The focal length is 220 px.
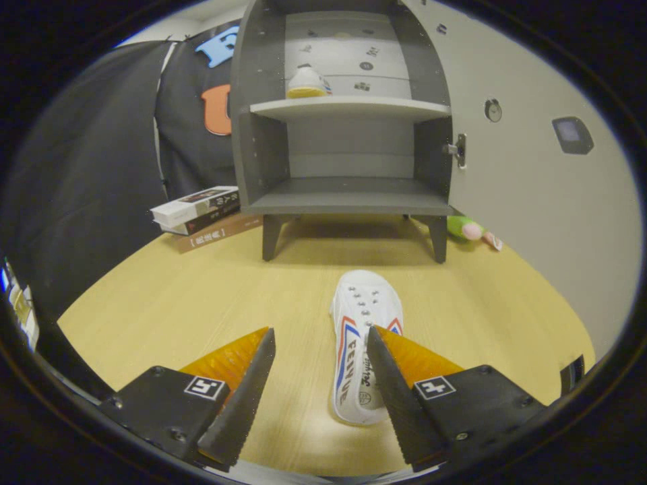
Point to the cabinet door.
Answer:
(528, 168)

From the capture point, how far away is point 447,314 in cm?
25.7

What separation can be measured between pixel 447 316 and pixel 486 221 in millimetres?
154

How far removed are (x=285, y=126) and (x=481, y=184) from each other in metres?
0.48

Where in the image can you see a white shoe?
[360,337]

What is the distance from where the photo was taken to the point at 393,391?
0.08m

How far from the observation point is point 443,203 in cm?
32.7

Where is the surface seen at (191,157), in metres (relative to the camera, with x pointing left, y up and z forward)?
(0.519, 0.393, 0.706)

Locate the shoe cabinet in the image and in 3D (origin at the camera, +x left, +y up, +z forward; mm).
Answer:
(345, 114), at (-49, 317, 401)

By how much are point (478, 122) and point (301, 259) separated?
40.3 centimetres

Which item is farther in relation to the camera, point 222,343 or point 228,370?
point 222,343

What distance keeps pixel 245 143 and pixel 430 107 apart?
310 millimetres

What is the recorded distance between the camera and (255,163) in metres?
0.35

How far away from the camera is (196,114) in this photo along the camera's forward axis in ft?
2.06

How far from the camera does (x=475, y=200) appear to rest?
9.63 inches

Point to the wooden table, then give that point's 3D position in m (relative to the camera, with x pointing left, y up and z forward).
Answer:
(183, 303), at (0.225, -0.110, 0.291)

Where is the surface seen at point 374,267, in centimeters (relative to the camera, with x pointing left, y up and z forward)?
(-9.2, -5.0, 38.8)

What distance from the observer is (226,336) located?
235 mm

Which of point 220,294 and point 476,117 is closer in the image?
point 476,117

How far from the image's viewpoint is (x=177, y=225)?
43.7cm

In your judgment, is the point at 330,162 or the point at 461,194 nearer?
the point at 461,194
